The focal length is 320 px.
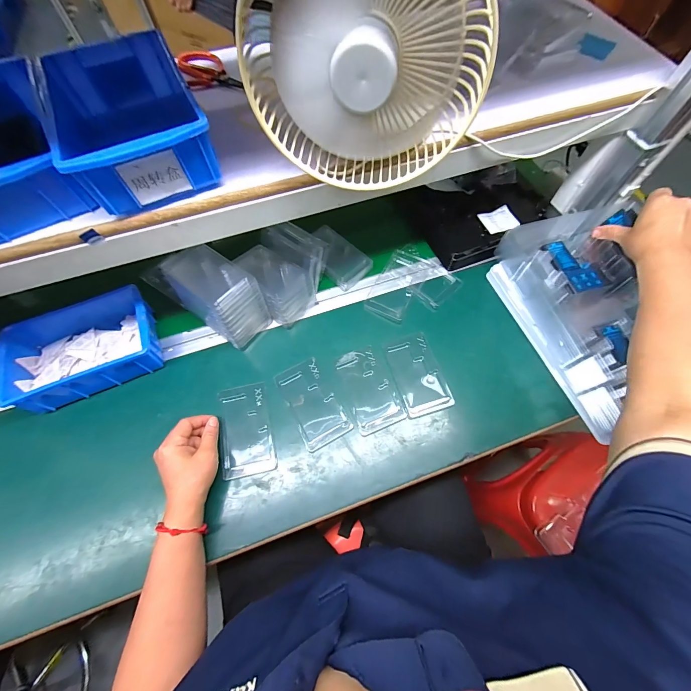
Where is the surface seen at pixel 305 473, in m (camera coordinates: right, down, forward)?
(-0.057, 0.179, 0.446)

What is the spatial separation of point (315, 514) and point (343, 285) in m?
0.360

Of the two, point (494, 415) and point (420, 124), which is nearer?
point (420, 124)

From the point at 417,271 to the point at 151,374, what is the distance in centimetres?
47.4

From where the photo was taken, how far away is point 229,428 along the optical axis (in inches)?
18.38

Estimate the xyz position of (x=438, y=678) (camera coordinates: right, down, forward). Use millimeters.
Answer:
(47, 170, 163)

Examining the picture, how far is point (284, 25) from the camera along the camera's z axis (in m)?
0.245

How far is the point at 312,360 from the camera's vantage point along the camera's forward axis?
50.6cm

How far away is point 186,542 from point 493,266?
603 millimetres

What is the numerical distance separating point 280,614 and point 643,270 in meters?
0.545

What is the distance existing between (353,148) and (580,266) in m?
0.391

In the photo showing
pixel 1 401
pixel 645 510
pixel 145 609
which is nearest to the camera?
pixel 645 510

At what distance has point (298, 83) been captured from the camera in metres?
0.276

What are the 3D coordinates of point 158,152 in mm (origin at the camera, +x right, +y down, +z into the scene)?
(-169, -175, 289)

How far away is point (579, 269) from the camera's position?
1.588 feet

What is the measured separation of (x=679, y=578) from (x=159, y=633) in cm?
44.9

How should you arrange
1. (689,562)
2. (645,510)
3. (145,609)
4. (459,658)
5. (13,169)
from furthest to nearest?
(145,609) → (13,169) → (645,510) → (689,562) → (459,658)

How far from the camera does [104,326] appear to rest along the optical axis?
53.4cm

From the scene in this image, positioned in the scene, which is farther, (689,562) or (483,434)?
(483,434)

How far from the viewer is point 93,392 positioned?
0.481m

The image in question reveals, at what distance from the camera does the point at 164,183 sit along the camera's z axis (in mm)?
317

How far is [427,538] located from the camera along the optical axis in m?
0.496

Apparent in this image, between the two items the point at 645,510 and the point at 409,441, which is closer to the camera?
the point at 645,510
